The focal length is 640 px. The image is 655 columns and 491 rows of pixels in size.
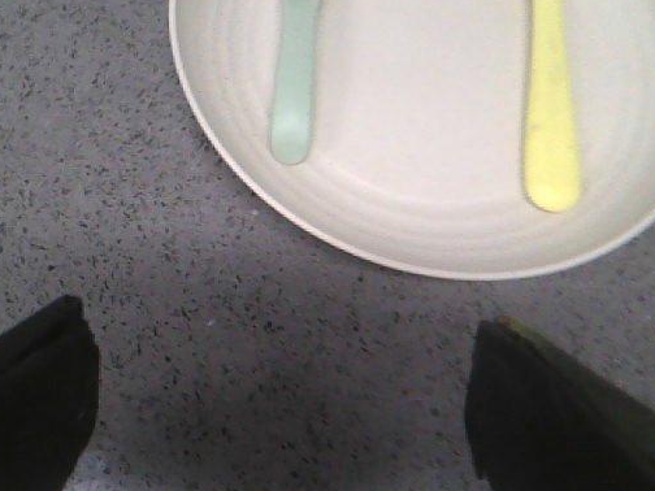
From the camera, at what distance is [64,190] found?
0.25m

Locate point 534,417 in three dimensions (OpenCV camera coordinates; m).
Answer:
(0.029, 0.024, 0.092)

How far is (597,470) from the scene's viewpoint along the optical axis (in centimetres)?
7.9

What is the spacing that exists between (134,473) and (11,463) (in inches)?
6.05

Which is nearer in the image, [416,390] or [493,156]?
[416,390]

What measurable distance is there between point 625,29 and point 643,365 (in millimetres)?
150

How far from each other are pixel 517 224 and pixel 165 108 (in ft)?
0.51

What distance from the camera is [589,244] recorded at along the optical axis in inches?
9.56

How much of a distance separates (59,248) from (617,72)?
25.2 centimetres

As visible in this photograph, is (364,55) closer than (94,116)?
No

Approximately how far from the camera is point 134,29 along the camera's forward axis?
280 millimetres

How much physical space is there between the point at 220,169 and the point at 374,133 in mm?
68

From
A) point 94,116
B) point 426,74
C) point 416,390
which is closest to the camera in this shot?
point 416,390

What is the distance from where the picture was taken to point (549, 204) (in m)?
0.26

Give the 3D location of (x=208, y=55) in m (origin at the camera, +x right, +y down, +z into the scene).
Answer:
(-0.050, -0.080, 0.262)

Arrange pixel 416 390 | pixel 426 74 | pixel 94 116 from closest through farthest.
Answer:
1. pixel 416 390
2. pixel 94 116
3. pixel 426 74

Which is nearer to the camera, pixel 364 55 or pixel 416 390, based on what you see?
pixel 416 390

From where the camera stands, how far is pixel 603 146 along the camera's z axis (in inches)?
10.98

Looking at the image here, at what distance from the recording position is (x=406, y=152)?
0.895 feet

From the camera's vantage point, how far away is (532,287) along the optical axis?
0.26m

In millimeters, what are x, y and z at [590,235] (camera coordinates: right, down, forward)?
(100, -4, 248)

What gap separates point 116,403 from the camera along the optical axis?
0.23 metres

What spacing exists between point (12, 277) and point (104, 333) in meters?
0.04
